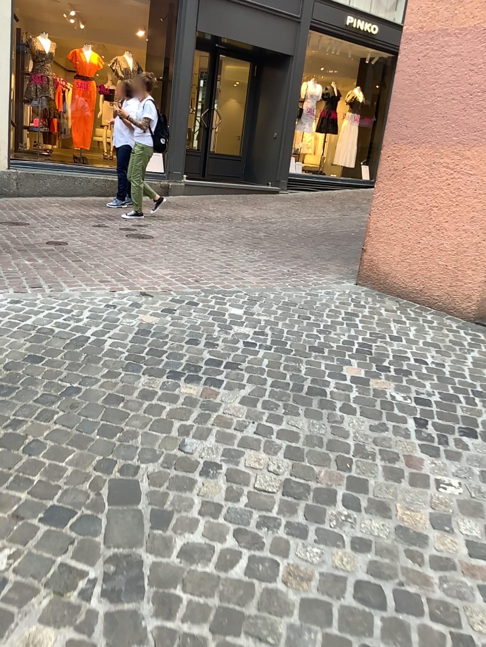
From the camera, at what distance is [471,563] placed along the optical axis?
1.93m

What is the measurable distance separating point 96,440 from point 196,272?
2423 mm

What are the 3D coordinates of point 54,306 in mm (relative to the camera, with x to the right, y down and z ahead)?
(-1125, -103, 3532)

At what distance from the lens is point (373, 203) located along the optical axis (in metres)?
4.50

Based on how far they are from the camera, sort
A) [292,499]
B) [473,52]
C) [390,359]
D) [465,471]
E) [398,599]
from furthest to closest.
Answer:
[473,52]
[390,359]
[465,471]
[292,499]
[398,599]

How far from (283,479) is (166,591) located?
67 cm

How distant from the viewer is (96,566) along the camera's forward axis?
1.76m

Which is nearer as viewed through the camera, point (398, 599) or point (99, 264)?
point (398, 599)

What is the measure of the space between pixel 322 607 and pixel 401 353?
6.43 ft

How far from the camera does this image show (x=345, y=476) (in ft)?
7.50

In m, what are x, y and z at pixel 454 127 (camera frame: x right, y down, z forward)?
(1.42, -1.32, 4.01)

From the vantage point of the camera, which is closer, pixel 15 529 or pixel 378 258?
pixel 15 529

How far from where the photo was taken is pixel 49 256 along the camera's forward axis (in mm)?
4734

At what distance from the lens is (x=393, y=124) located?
434cm

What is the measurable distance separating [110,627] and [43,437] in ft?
3.01

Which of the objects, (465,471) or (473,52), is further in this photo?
(473,52)

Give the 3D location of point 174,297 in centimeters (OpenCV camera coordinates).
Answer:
(-46, -17, 399)

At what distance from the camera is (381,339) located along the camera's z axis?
3.60 metres

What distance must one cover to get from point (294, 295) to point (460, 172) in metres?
1.39

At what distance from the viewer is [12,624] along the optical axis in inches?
60.6

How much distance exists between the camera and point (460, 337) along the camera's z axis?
12.3 feet

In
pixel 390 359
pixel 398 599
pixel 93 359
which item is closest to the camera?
pixel 398 599

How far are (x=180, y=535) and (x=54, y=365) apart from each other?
4.14 feet
